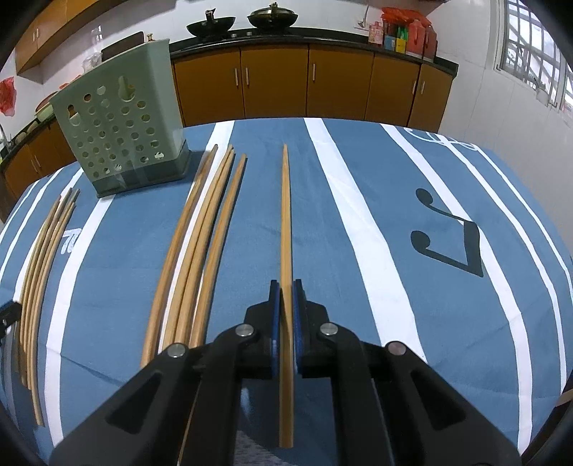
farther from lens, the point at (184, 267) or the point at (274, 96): The point at (274, 96)
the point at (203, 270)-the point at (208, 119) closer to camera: The point at (203, 270)
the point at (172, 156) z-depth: 18.5 centimeters
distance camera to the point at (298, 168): 21.3 centimeters
